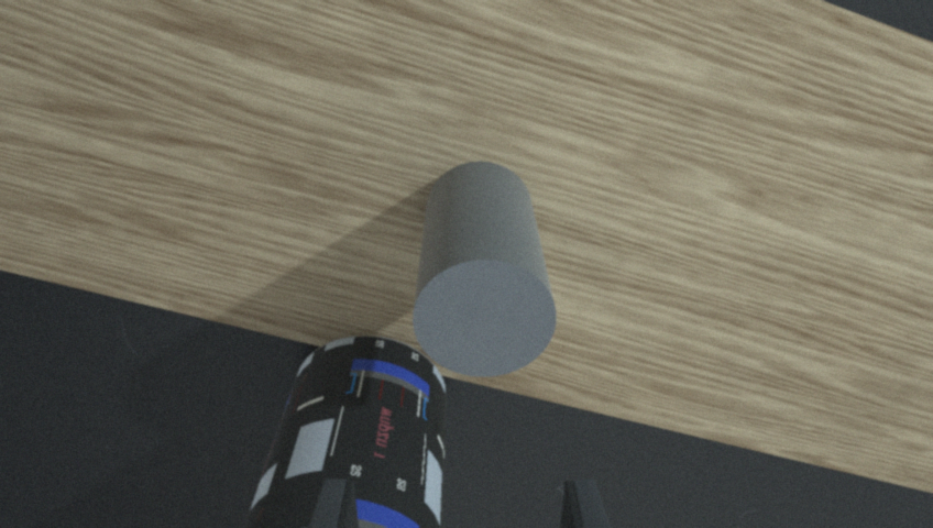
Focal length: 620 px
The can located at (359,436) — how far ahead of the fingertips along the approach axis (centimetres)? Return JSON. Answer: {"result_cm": 8.0}
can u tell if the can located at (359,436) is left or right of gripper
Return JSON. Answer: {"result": "left"}
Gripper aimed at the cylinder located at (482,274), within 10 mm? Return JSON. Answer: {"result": false}
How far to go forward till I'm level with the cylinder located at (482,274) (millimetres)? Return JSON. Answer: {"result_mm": 64}
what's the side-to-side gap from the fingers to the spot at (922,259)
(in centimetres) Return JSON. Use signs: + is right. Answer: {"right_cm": 20.1}
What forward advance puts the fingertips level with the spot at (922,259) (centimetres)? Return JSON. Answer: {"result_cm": 14.4}
